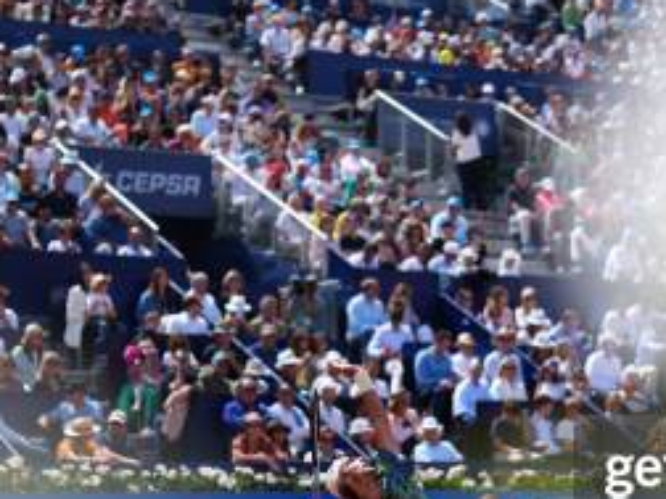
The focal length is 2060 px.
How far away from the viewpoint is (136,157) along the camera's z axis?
107 feet

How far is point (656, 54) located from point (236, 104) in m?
13.4

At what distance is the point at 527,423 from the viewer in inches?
1167

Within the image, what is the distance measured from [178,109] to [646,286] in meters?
8.50

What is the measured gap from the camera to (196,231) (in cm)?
3376

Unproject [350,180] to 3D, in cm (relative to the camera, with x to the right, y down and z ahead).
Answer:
(29, -116, 3480)

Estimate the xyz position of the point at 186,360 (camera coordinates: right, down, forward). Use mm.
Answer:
(-1913, 1451, 26960)

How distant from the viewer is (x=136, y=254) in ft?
95.2

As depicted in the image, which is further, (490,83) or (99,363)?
(490,83)

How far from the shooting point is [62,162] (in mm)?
31026

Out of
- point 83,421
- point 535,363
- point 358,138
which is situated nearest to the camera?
point 83,421

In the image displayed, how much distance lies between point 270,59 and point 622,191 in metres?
7.86

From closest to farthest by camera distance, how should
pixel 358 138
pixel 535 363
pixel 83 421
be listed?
pixel 83 421 < pixel 535 363 < pixel 358 138

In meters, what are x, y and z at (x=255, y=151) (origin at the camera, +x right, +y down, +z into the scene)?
(-1.30, -1.64, 34.63)

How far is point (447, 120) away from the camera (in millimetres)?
38693

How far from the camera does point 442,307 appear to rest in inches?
1259

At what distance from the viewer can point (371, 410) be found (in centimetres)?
2700

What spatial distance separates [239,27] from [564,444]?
1503 cm

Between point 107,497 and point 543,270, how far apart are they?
12535mm

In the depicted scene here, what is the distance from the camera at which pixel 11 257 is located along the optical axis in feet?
92.5

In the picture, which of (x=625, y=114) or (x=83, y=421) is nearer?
(x=83, y=421)

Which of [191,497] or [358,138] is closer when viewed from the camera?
[191,497]

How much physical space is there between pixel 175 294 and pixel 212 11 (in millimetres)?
14951
